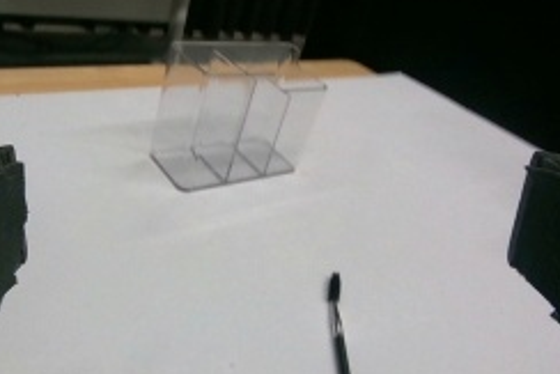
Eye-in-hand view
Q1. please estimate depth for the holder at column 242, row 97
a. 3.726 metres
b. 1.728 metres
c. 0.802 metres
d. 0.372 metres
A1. d

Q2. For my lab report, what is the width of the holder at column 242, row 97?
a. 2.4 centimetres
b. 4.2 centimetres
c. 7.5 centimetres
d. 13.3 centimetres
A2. d

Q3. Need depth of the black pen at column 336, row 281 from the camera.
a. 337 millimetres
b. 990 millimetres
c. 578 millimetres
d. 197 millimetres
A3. a

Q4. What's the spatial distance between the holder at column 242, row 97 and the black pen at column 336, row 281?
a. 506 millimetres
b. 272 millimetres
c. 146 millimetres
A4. c

